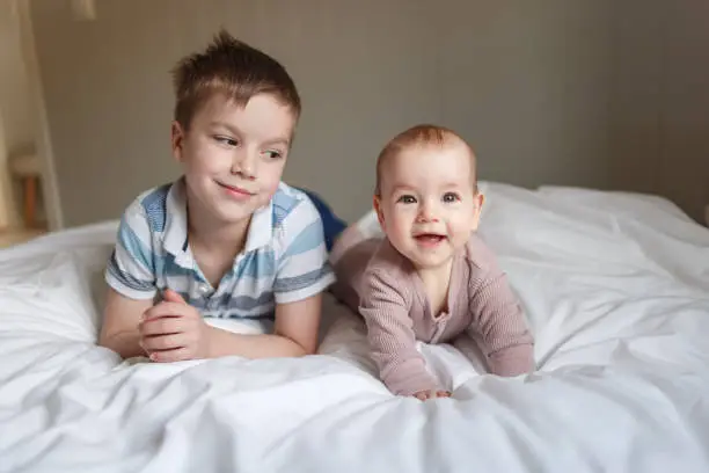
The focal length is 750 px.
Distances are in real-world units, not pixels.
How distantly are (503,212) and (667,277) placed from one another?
286 millimetres

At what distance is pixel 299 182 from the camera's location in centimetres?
189

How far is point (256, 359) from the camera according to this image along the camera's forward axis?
88 centimetres

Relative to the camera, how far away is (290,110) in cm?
93

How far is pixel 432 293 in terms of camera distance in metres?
0.96

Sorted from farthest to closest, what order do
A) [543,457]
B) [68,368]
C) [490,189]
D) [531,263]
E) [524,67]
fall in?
[524,67] > [490,189] > [531,263] > [68,368] > [543,457]

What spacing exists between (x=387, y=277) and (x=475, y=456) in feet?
1.08

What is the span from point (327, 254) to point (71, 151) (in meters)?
1.22

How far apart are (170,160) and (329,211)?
82 centimetres

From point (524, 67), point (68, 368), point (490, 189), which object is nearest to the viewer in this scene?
point (68, 368)

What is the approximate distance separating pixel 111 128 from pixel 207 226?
1108 millimetres

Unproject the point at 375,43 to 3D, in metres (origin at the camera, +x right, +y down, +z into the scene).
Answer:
(0.05, -0.45, 1.74)

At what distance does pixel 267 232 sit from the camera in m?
0.98

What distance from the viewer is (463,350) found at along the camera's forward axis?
99 cm

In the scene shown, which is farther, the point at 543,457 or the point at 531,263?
the point at 531,263

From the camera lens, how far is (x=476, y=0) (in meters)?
1.68

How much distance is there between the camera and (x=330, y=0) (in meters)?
1.74

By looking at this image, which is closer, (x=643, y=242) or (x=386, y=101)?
(x=643, y=242)

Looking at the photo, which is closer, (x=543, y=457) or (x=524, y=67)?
(x=543, y=457)

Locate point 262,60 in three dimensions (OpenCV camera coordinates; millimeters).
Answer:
(-115, -219, 937)

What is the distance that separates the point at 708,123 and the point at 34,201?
68.1 inches

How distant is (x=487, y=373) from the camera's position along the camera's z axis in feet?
3.00

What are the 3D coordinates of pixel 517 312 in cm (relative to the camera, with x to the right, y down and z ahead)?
(21, 10, 95)
